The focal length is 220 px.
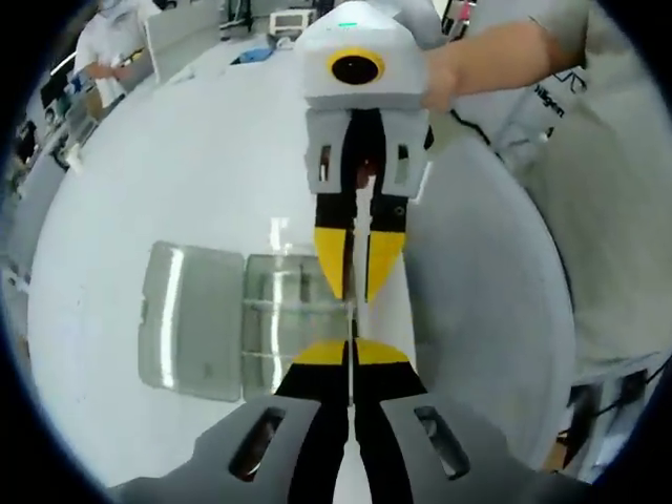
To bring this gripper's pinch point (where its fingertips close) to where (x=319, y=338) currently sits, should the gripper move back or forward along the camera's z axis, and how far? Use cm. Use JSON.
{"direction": "forward", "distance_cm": 11.9}

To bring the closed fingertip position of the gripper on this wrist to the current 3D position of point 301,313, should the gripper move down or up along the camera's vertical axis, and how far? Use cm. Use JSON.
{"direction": "down", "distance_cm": 3.2}

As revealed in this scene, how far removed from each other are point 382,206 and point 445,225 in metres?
0.183

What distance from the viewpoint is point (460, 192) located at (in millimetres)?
251

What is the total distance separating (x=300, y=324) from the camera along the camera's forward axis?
24.7cm

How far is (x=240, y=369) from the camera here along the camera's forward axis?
17.2 cm

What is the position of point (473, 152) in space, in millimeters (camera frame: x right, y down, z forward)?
(158, -113, 228)

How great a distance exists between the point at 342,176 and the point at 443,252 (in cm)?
19.8

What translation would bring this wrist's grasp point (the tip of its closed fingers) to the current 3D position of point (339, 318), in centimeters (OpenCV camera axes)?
(-0.4, 3.9, 13.3)

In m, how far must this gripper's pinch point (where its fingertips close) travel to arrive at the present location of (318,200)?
0.081

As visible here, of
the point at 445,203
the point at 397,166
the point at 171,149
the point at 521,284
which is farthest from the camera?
the point at 171,149

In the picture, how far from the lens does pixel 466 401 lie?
19.1 centimetres

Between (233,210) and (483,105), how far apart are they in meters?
2.298

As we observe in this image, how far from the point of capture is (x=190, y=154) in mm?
341

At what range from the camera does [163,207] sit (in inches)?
11.20

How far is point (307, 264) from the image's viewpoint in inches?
9.85

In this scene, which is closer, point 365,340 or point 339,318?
point 365,340

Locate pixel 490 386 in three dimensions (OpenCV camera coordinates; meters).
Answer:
(0.167, 0.164, 0.176)

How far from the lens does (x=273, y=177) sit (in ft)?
1.102

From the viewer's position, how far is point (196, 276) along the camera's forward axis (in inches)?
8.09

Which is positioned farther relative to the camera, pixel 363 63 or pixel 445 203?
pixel 445 203

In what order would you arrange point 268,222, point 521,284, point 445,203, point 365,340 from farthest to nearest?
point 268,222, point 445,203, point 521,284, point 365,340

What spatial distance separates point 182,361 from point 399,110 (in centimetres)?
29.1

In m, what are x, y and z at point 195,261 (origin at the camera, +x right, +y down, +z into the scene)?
(-0.169, 0.020, 0.211)

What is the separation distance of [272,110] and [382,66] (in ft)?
1.465

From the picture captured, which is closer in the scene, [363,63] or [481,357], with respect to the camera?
[363,63]

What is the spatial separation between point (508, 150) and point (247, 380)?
6.656ft
